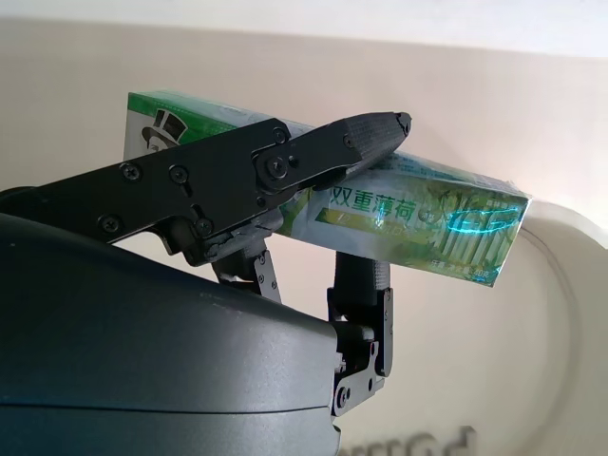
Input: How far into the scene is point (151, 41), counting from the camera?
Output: approximately 0.369 m
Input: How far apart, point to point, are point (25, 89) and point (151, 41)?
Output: approximately 0.128 m
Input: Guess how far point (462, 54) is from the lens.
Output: approximately 0.457 m
